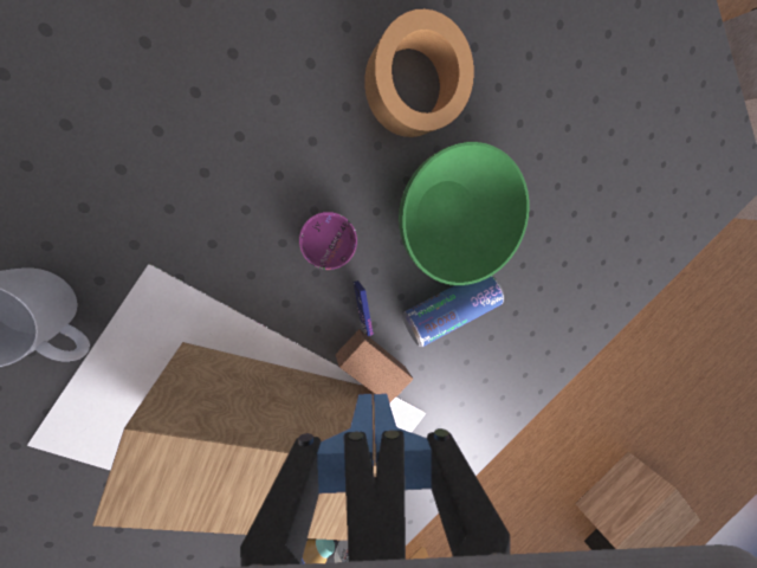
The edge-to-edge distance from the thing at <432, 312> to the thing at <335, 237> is 10.6 cm.
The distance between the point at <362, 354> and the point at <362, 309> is 6.3 cm.
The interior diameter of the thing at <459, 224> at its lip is 15.8 cm.
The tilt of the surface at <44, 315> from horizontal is 89 deg.
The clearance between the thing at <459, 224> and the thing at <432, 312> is 1.4 cm.
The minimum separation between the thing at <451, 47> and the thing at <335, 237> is 11.6 cm.
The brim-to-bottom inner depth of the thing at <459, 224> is 5.8 cm.
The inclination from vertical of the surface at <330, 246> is 90 deg.
